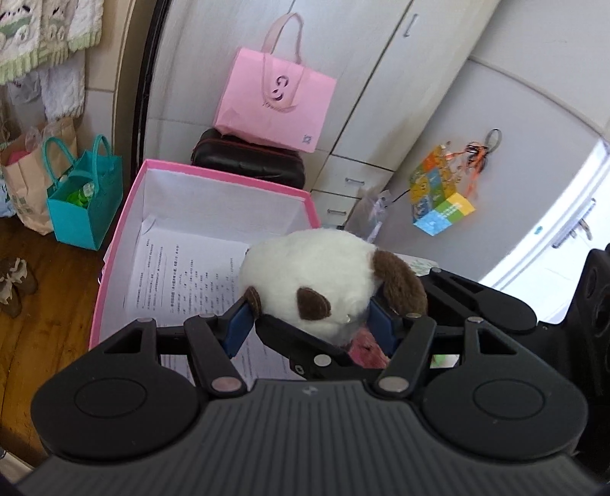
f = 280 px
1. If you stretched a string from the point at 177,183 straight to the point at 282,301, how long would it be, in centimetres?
23.5 cm
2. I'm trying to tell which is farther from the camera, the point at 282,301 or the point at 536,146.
the point at 536,146
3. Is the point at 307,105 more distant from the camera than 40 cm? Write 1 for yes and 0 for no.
1
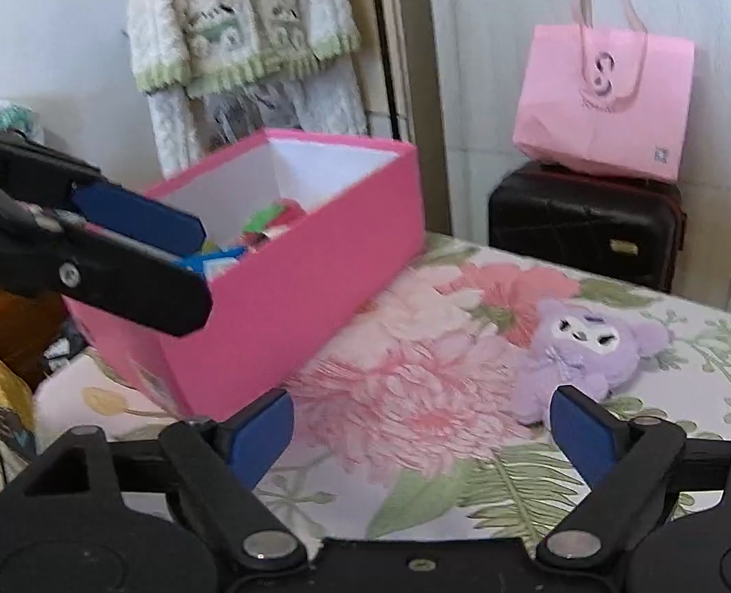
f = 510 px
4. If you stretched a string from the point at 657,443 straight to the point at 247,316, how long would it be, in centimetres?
28.3 cm
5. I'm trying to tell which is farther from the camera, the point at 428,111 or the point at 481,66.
the point at 428,111
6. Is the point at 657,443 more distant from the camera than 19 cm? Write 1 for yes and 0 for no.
0
